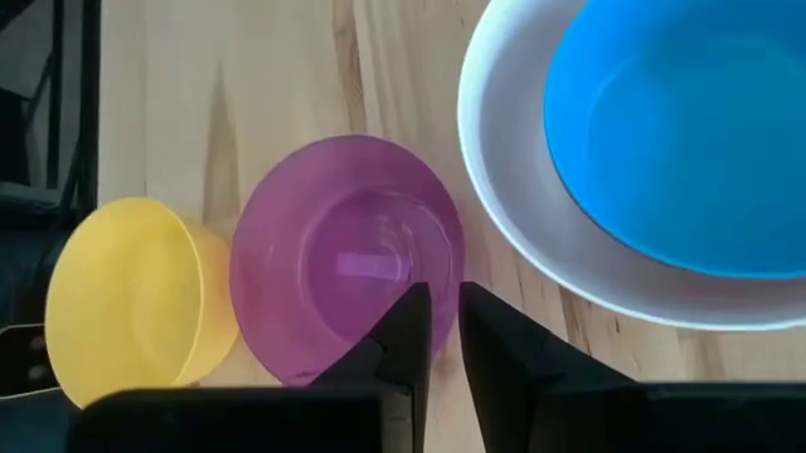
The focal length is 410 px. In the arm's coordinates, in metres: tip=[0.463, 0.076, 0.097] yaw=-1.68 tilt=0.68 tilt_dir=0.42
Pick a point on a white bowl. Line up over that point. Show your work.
White bowl: at (529, 252)
Spot straight below the gripper: (508, 306)
Error right in the picture ≈ 0.017 m
Error up in the picture ≈ 0.017 m
Picture right, in the arm's axes = (cos(yaw), sin(yaw)) = (cos(-1.68), sin(-1.68)) = (-0.109, -0.994)
Picture up, in the arm's axes = (-sin(yaw), cos(yaw)) = (0.994, -0.109)
Move = error right · picture right + error up · picture up = 0.017 · (-0.109, -0.994) + 0.017 · (0.994, -0.109) = (0.015, -0.019) m
Goal = tip + move = (0.463, 0.076) + (0.015, -0.019) = (0.478, 0.057) m
Length of the move = √(0.015² + (-0.019)²) = 0.024 m
Lined up before moving (within 0.02 m)? 0.024 ≥ 0.02, so no
